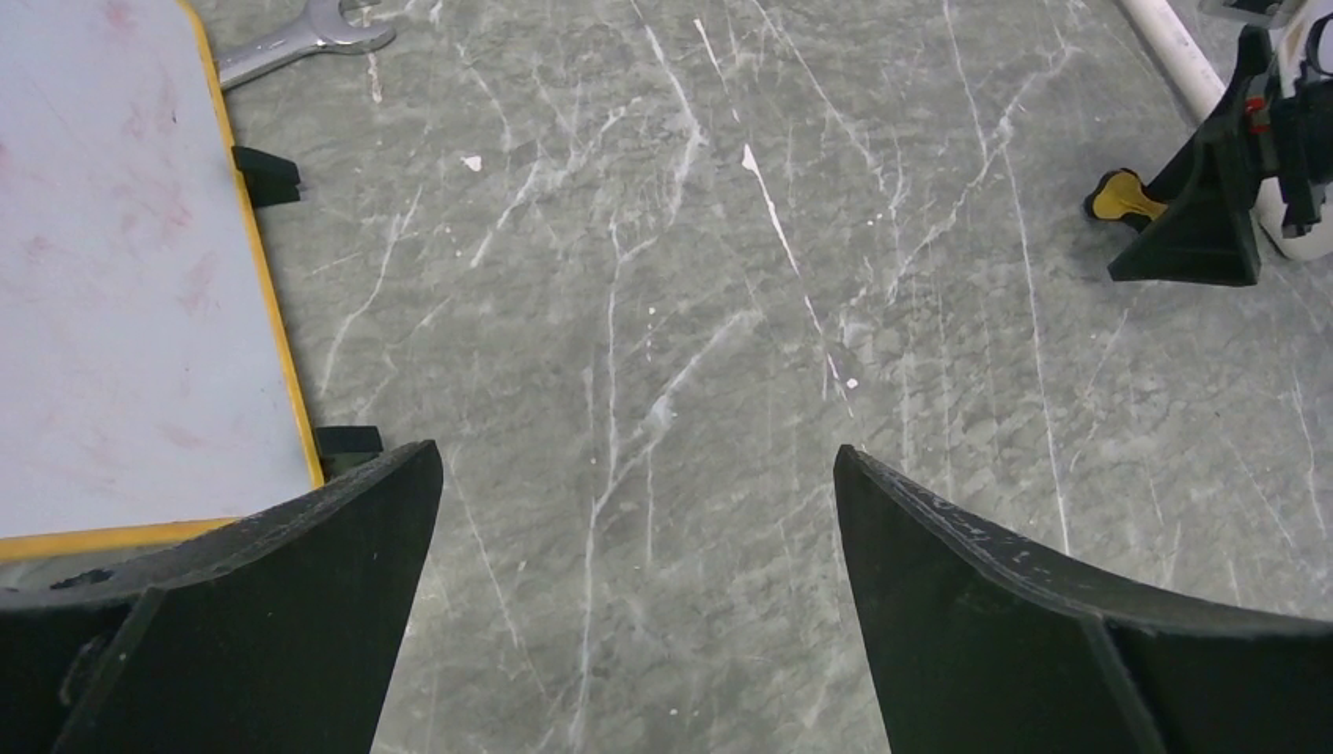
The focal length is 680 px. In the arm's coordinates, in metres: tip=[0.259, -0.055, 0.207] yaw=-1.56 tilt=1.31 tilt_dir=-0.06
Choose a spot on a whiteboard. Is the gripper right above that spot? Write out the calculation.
Whiteboard: pixel (154, 431)
Going straight down, the gripper lands at: (549, 578)
Gap right in the image ≈ -0.152 m
Gap up in the image ≈ 0.035 m
Image right, in the arm's axes = (cos(yaw), sin(yaw)) = (cos(-1.56), sin(-1.56)) = (0.011, -1.000)
Image up, in the arm's axes = (-sin(yaw), cos(yaw)) = (1.000, 0.011)
Move = gap right · image right + gap up · image up = -0.152 · (0.011, -1.000) + 0.035 · (1.000, 0.011) = (0.033, 0.152) m
Target = tip + move = (0.259, -0.055) + (0.033, 0.152) = (0.292, 0.097) m
Distance to move = √(0.033² + 0.152²) = 0.156 m
Lined up (within 0.02 m)? 0.156 ≥ 0.02, so no
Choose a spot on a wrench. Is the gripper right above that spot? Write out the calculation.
Wrench: pixel (321, 32)
Going straight down, the gripper lands at: (549, 578)
Gap right in the image ≈ -0.159 m
Gap up in the image ≈ 0.299 m
Image right, in the arm's axes = (cos(yaw), sin(yaw)) = (cos(-1.56), sin(-1.56)) = (0.011, -1.000)
Image up, in the arm's axes = (-sin(yaw), cos(yaw)) = (1.000, 0.011)
Move = gap right · image right + gap up · image up = -0.159 · (0.011, -1.000) + 0.299 · (1.000, 0.011) = (0.297, 0.162) m
Target = tip + move = (0.259, -0.055) + (0.297, 0.162) = (0.556, 0.107) m
Distance to move = √(0.297² + 0.162²) = 0.338 m
Lined up (within 0.02 m)? 0.338 ≥ 0.02, so no
